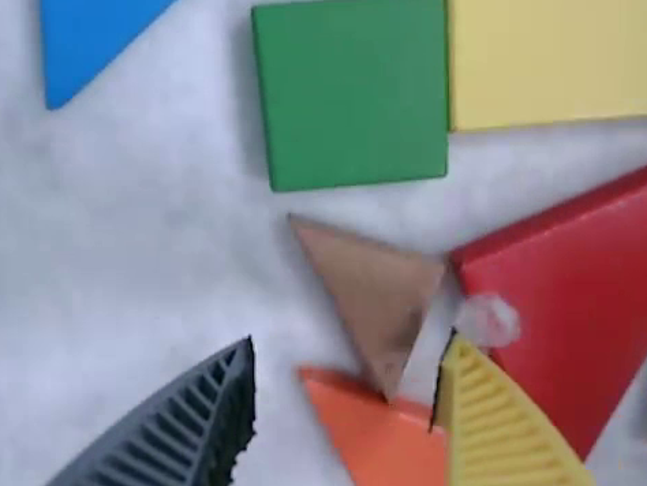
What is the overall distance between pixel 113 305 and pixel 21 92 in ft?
0.159

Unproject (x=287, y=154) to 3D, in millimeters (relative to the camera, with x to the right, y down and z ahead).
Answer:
(-7, -17, 122)

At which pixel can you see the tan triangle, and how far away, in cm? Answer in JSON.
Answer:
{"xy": [373, 284], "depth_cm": 13.1}

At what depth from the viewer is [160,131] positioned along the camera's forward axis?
4.98 inches

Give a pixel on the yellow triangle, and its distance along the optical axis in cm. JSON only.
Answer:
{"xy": [564, 19], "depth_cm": 11.8}

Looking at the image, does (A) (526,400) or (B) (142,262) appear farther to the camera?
(B) (142,262)

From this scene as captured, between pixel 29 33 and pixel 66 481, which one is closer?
pixel 66 481

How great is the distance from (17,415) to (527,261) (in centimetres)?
12.1

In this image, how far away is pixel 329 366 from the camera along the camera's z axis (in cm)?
14.4

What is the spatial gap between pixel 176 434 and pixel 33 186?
0.212 feet

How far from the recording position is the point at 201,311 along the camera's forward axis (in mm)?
138

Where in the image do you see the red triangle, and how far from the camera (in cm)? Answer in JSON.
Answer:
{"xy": [591, 294], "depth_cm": 13.8}

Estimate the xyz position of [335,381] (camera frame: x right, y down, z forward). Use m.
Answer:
(0.003, 0.032, 0.141)

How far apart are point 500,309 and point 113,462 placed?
8.0cm

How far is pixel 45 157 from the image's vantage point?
0.414 feet

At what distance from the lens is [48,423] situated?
143mm

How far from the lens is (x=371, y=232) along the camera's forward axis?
0.445ft

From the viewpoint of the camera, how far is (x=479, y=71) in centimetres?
12.0

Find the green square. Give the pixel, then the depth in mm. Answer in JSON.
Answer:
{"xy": [352, 88], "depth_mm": 119}

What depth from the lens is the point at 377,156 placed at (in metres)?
0.123
